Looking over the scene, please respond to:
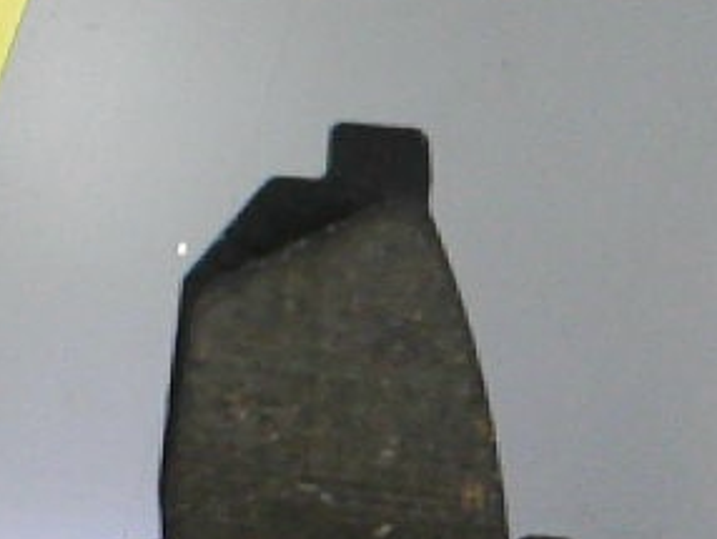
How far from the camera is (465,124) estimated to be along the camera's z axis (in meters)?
1.176

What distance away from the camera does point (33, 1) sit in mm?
1241

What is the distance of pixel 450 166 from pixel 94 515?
425 mm

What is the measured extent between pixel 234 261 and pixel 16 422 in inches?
39.13

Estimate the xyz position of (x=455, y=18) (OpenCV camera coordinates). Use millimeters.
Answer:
(94, -244, 1218)

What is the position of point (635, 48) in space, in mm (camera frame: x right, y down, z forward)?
(265, -210, 1200)

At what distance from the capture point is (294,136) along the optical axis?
3.849ft

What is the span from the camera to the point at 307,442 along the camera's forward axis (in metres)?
0.126

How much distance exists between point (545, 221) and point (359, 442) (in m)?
1.025

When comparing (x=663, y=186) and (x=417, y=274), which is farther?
(x=663, y=186)

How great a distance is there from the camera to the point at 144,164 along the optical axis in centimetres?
116.8

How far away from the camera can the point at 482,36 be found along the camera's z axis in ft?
3.970

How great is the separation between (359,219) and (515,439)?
0.946 m

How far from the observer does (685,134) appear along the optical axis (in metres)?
1.164

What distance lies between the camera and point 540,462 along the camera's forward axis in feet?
3.455

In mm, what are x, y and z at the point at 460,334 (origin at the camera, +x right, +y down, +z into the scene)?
(11, 7, 134)

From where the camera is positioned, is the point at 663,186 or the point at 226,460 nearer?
the point at 226,460

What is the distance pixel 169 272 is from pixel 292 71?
0.267 metres

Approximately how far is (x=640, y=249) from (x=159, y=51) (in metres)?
0.498

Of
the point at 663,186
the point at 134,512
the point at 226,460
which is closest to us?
the point at 226,460

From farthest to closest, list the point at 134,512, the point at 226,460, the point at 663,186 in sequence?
the point at 663,186, the point at 134,512, the point at 226,460

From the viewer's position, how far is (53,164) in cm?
117.1
